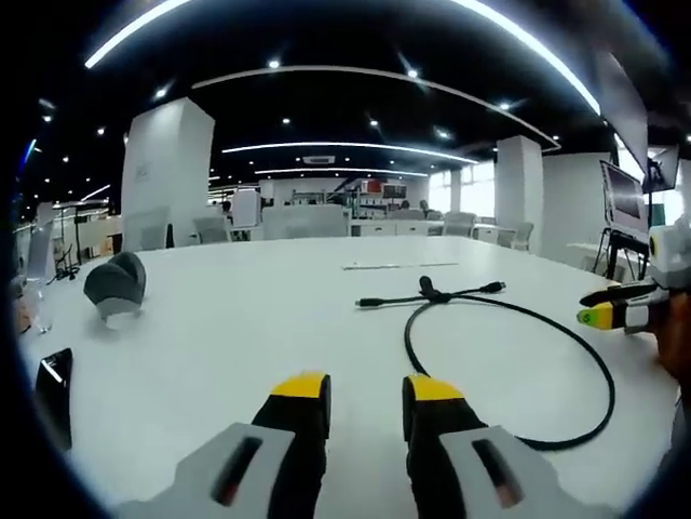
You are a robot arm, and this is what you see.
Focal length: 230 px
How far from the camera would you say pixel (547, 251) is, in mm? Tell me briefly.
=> 3794mm from the camera.
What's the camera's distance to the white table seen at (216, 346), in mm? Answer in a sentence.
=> Its depth is about 182mm.
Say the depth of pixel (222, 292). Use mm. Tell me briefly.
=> Maybe 324mm.
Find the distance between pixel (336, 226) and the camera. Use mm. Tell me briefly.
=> 1183mm, roughly.
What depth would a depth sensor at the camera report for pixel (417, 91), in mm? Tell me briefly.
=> About 2603mm from the camera.
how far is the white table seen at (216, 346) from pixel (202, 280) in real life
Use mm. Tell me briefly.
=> About 269mm apart.
